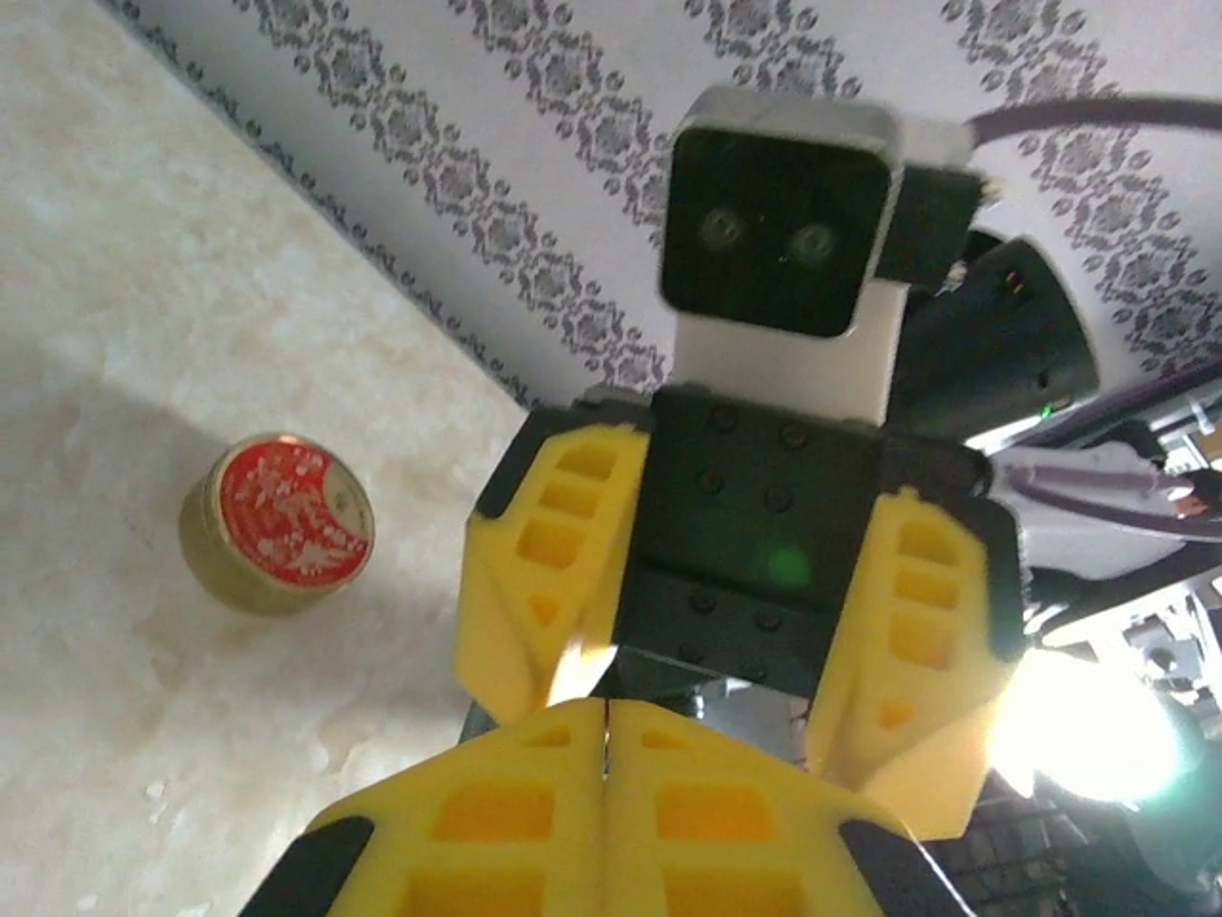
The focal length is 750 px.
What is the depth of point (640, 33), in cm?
55.5
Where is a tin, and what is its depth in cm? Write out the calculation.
Position in the image: (277, 524)
Opposite edges: (211, 594), (342, 463)
Size in pixels = √((342 - 211)² + (594 - 463)²) = 185 px
Real size ≈ 10.2 cm
Distance = focal length × real size / size in pixels = 750 × 10.2 / 185 = 41.4 cm
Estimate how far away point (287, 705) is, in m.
0.403
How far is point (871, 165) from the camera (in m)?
0.131
